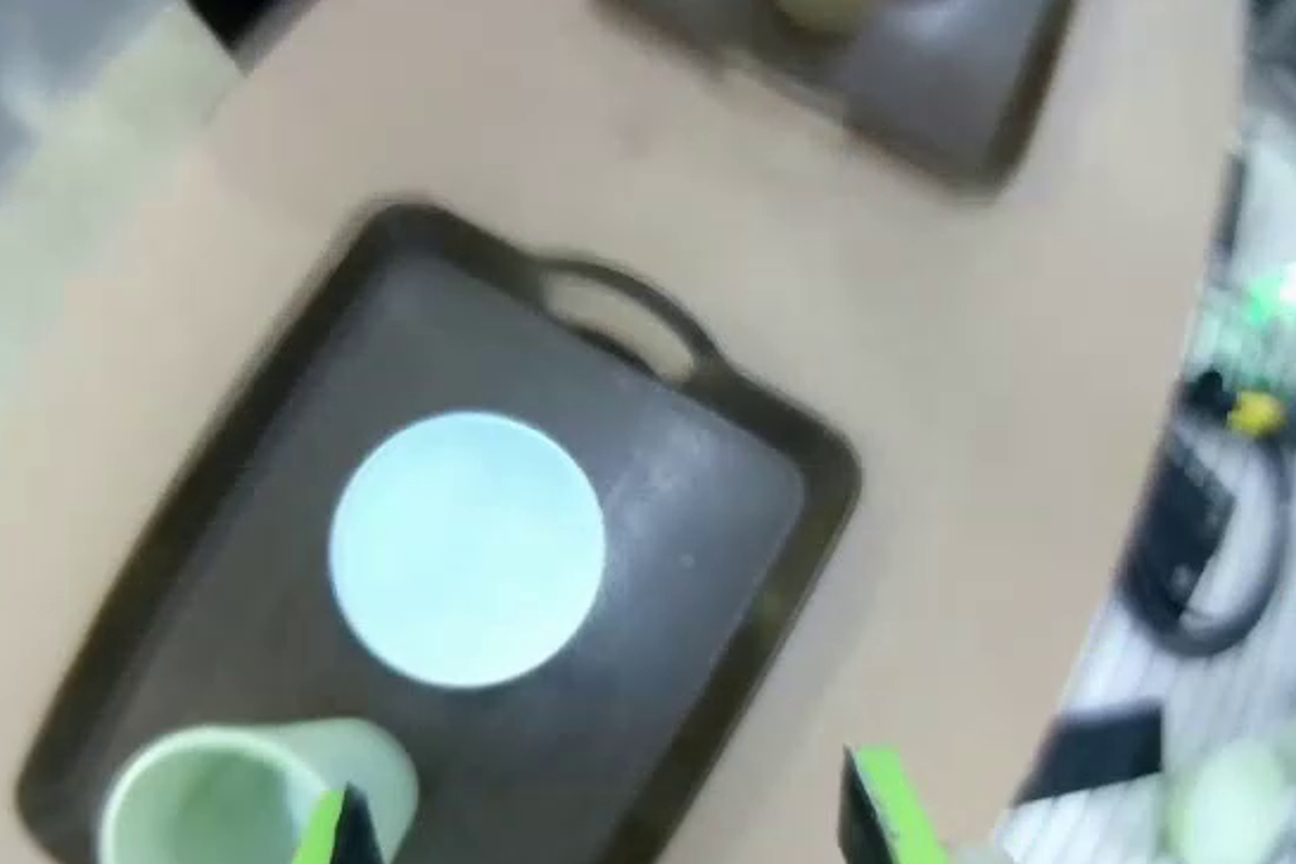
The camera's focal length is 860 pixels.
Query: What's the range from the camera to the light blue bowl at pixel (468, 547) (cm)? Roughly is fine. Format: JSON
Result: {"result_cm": 35}
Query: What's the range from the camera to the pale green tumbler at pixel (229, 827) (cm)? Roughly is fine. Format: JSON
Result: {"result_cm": 31}
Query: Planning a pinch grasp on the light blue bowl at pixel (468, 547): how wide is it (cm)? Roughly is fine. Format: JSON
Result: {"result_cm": 12}
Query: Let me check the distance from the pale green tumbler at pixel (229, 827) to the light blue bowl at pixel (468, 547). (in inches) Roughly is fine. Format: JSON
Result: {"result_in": 6}
